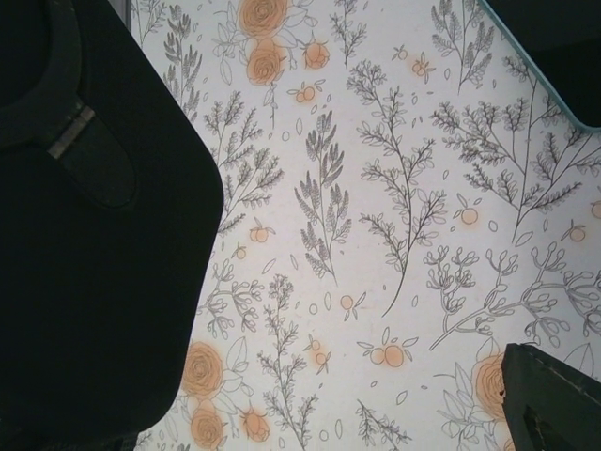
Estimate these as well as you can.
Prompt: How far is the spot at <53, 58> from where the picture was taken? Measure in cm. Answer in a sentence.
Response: In this image, the depth of the spot at <53, 58> is roughly 7 cm.

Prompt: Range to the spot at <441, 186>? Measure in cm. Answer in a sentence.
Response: In camera coordinates, the spot at <441, 186> has a depth of 23 cm.

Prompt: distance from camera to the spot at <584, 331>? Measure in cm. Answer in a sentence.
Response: From where the picture was taken, the spot at <584, 331> is about 20 cm away.

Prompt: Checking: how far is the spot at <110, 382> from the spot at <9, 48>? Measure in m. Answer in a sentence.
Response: The Euclidean distance from the spot at <110, 382> to the spot at <9, 48> measures 0.05 m.

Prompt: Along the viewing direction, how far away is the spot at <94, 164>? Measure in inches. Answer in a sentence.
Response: The spot at <94, 164> has a depth from the camera of 3 in.

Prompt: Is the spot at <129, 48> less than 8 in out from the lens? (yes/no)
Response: Yes

